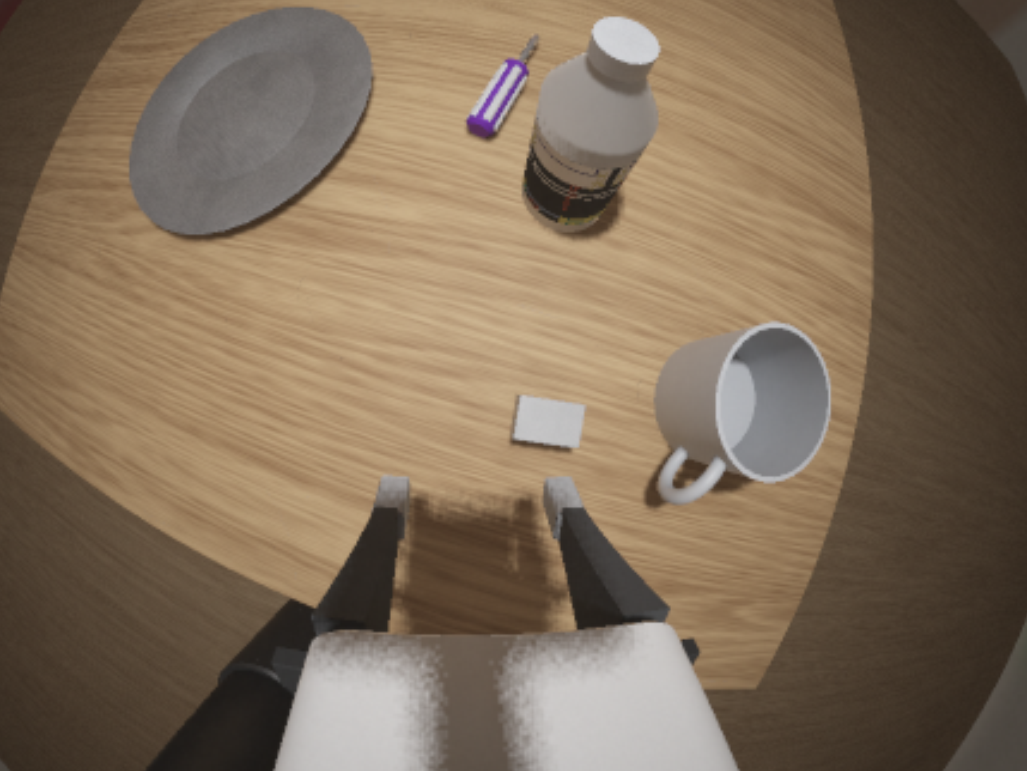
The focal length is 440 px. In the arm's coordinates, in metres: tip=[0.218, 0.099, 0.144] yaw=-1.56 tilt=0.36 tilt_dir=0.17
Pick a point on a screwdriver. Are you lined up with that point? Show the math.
Screwdriver: pixel (501, 94)
Going straight down, the gripper lands at: (478, 446)
Gap right in the picture ≈ 0.017 m
Gap up in the picture ≈ 0.258 m
Picture right, in the arm's axes = (cos(yaw), sin(yaw)) = (cos(-1.56), sin(-1.56)) = (0.011, -1.000)
Picture up, in the arm's axes = (-sin(yaw), cos(yaw)) = (1.000, 0.011)
Move = gap right · picture right + gap up · picture up = 0.017 · (0.011, -1.000) + 0.258 · (1.000, 0.011) = (0.258, -0.014) m
Target = tip + move = (0.218, 0.099) + (0.258, -0.014) = (0.476, 0.085) m
Length of the move = √(0.258² + (-0.014)²) = 0.258 m
Lined up (within 0.02 m)? 0.258 ≥ 0.02, so no
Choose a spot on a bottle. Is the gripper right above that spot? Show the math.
Bottle: pixel (592, 125)
Going straight down, the gripper lands at: (478, 446)
Gap right in the picture ≈ 0.053 m
Gap up in the picture ≈ 0.161 m
Picture right, in the arm's axes = (cos(yaw), sin(yaw)) = (cos(-1.56), sin(-1.56)) = (0.011, -1.000)
Picture up, in the arm's axes = (-sin(yaw), cos(yaw)) = (1.000, 0.011)
Move = gap right · picture right + gap up · picture up = 0.053 · (0.011, -1.000) + 0.161 · (1.000, 0.011) = (0.162, -0.051) m
Target = tip + move = (0.218, 0.099) + (0.162, -0.051) = (0.380, 0.048) m
Length of the move = √(0.162² + (-0.051)²) = 0.170 m
Lined up (within 0.02 m)? 0.170 ≥ 0.02, so no
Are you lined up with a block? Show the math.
Block: pixel (547, 422)
Going straight down, the gripper lands at: (478, 446)
Gap right in the picture ≈ 0.042 m
Gap up in the picture ≈ 0.019 m
Picture right, in the arm's axes = (cos(yaw), sin(yaw)) = (cos(-1.56), sin(-1.56)) = (0.011, -1.000)
Picture up, in the arm's axes = (-sin(yaw), cos(yaw)) = (1.000, 0.011)
Move = gap right · picture right + gap up · picture up = 0.042 · (0.011, -1.000) + 0.019 · (1.000, 0.011) = (0.019, -0.042) m
Target = tip + move = (0.218, 0.099) + (0.019, -0.042) = (0.237, 0.057) m
Length of the move = √(0.019² + (-0.042)²) = 0.046 m
Lined up (within 0.02 m)? 0.046 ≥ 0.02, so no
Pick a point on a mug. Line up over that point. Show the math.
Mug: pixel (755, 408)
Going straight down, the gripper lands at: (478, 446)
Gap right in the picture ≈ 0.214 m
Gap up in the picture ≈ 0.024 m
Picture right, in the arm's axes = (cos(yaw), sin(yaw)) = (cos(-1.56), sin(-1.56)) = (0.011, -1.000)
Picture up, in the arm's axes = (-sin(yaw), cos(yaw)) = (1.000, 0.011)
Move = gap right · picture right + gap up · picture up = 0.214 · (0.011, -1.000) + 0.024 · (1.000, 0.011) = (0.026, -0.214) m
Target = tip + move = (0.218, 0.099) + (0.026, -0.214) = (0.244, -0.115) m
Length of the move = √(0.026² + (-0.214)²) = 0.216 m
Lined up before the move (within 0.02 m)? 0.216 ≥ 0.02, so no
